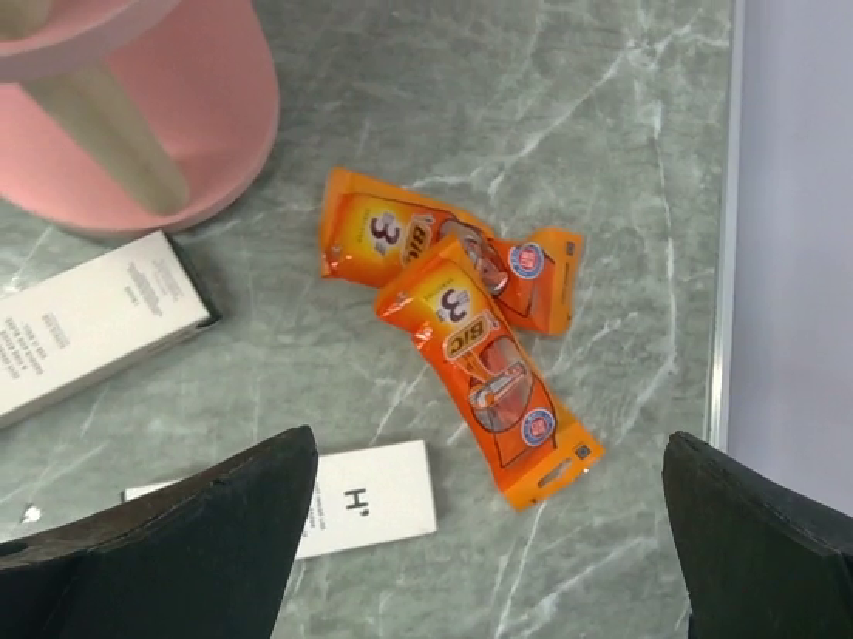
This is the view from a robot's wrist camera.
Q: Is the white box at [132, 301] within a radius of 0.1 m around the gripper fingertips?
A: No
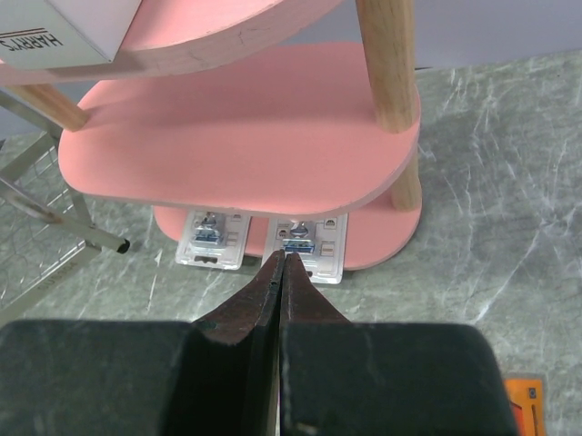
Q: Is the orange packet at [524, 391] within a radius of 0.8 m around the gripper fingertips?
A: Yes
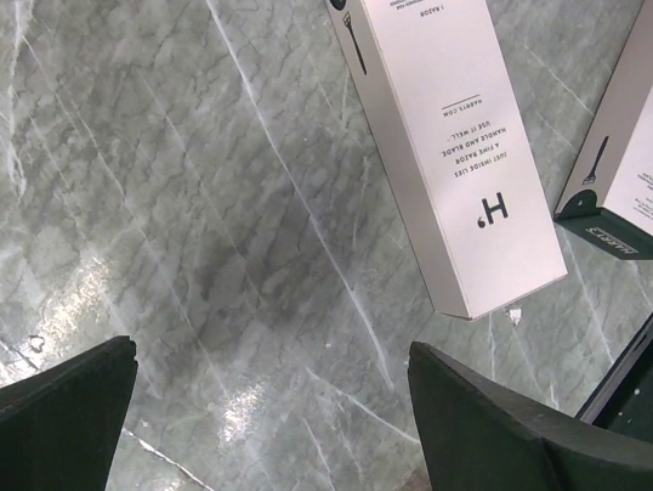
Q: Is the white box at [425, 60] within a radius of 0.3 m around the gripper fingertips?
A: Yes
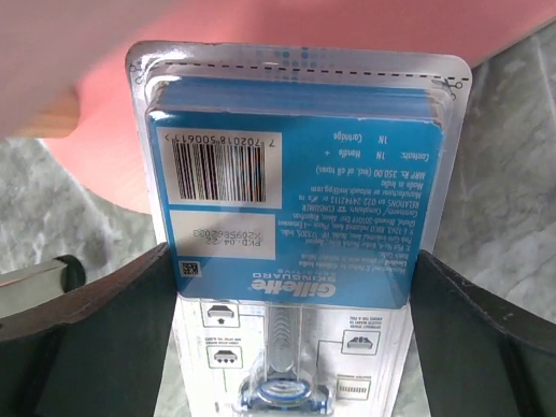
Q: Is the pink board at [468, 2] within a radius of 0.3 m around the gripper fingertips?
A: Yes
